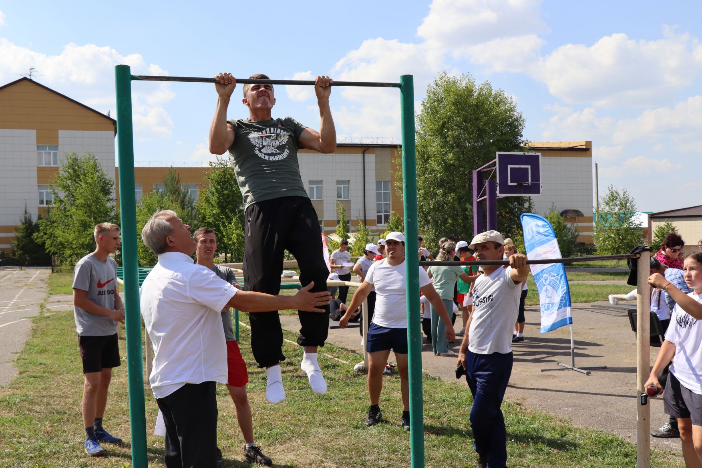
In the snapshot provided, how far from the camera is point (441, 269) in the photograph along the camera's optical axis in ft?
32.4

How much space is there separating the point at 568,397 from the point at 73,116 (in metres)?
46.3

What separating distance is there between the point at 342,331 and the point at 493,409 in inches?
334

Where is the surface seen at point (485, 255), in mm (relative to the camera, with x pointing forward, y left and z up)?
(4712, -1051, -170)

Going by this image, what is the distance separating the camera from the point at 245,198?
3.82m

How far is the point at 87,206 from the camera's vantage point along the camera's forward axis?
32.3 m

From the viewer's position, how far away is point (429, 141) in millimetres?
36497

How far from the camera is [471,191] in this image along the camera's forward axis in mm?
35680

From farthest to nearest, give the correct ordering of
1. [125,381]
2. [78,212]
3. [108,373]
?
[78,212], [125,381], [108,373]

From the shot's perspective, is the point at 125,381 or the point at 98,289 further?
the point at 125,381

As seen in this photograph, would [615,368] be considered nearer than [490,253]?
No

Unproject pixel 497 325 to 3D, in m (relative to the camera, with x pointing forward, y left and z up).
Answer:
(4.67, -1.13, -0.71)

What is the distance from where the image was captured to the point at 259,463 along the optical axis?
5.02 m

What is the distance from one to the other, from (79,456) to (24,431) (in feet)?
3.39

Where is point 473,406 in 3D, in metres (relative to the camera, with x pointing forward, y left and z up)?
(4.70, -0.95, -1.34)

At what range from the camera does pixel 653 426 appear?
237 inches

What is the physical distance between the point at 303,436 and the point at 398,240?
6.96 feet

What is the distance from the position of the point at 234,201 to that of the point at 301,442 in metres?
24.7

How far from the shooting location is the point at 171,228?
3195 millimetres

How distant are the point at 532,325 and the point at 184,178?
39528mm

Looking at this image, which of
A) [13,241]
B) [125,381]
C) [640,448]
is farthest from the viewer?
[13,241]

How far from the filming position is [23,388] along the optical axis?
777 cm

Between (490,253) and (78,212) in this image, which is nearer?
(490,253)
